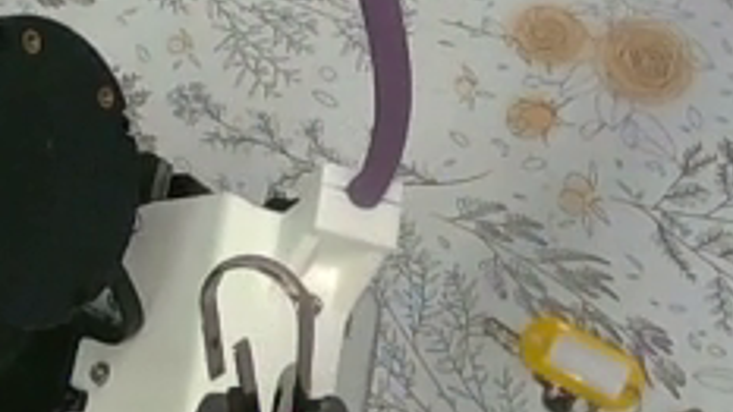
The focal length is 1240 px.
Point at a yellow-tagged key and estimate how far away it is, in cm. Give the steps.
Location: (583, 375)
Edges: (493, 334), (637, 406)
Size in pixels = sqrt((637 - 493)^2 + (406 - 334)^2) = 161 px
True size ≈ 5.9 cm
Distance from the camera = focal length * true size / size in pixels = 1240 * 5.9 / 161 = 45.4 cm
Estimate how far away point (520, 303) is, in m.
0.470
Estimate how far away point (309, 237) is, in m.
0.281
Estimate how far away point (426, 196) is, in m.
0.482
